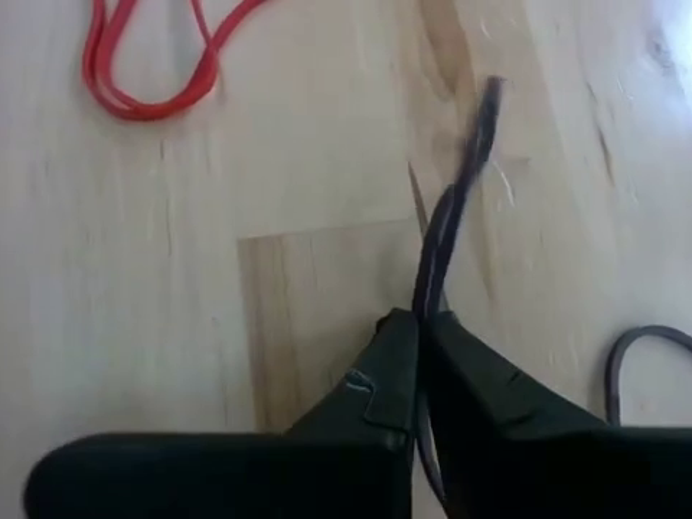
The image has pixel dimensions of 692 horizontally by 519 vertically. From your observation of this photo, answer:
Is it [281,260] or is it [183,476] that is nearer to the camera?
[183,476]

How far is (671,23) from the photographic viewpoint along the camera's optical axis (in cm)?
10.2

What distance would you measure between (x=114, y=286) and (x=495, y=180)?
0.072m

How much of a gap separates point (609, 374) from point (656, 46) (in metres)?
0.075

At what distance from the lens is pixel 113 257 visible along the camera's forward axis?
0.272 feet

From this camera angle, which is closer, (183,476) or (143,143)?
(183,476)

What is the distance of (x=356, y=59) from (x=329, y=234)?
36mm

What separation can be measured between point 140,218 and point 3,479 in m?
0.045

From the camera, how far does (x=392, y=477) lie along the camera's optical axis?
34 millimetres

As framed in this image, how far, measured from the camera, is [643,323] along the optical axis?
0.289ft

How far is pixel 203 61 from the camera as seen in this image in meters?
0.090

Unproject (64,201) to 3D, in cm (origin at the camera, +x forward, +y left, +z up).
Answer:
(8.4, 4.8, 1.0)

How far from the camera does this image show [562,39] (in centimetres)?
9.8

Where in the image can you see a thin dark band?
(426, 296)

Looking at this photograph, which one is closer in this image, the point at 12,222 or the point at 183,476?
the point at 183,476

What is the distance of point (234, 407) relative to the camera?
0.263 ft

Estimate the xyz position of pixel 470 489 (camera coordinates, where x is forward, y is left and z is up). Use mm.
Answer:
(70, -19, -35)

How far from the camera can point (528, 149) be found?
0.093 m
